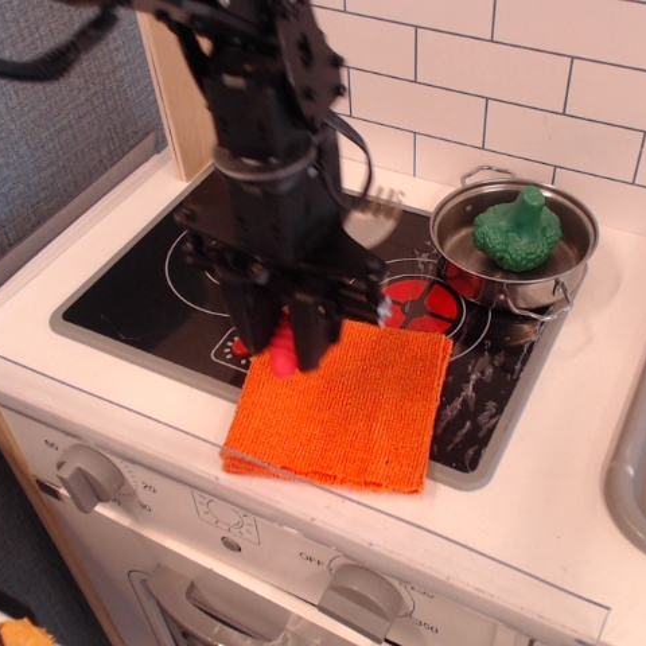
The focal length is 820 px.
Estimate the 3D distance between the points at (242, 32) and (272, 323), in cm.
16.8
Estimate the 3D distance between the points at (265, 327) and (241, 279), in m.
0.039
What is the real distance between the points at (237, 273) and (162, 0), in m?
0.153
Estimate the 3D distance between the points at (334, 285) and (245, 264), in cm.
4.4
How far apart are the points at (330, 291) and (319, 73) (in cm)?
9.3
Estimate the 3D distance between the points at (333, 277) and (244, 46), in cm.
9.9
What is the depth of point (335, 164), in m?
0.349
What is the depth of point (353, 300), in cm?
34.9
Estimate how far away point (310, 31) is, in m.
0.285
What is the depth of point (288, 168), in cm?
30.9
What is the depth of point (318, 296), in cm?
34.6
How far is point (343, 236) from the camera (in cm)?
35.2
